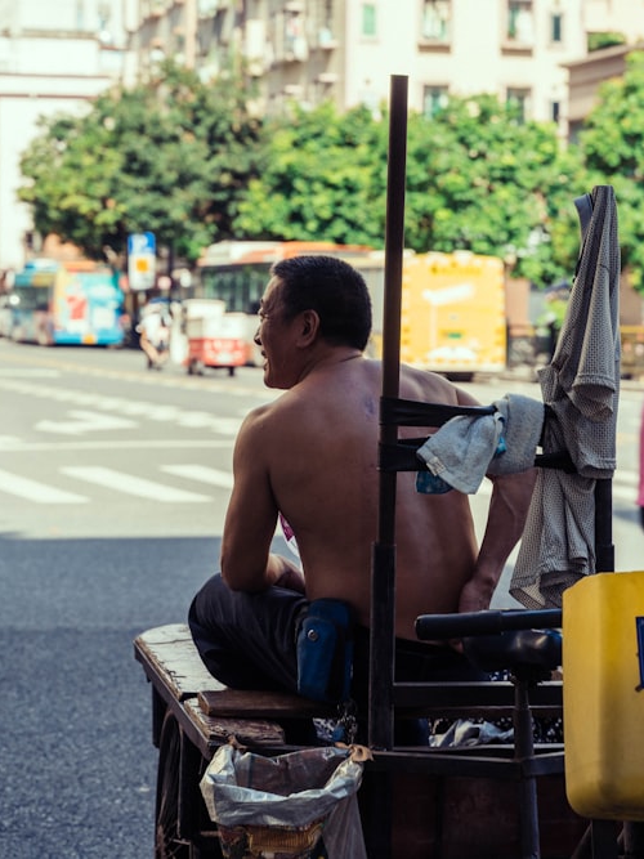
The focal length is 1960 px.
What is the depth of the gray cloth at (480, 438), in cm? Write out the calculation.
Endpoints: (418, 474), (544, 419)
Actual size ≈ 25.1 cm
Apparent size = √((544 - 418)² + (474 - 419)²) = 137 px
Depth = focal length × actual size / apparent size = 1960 × 25.1 / 137 = 359.1 cm
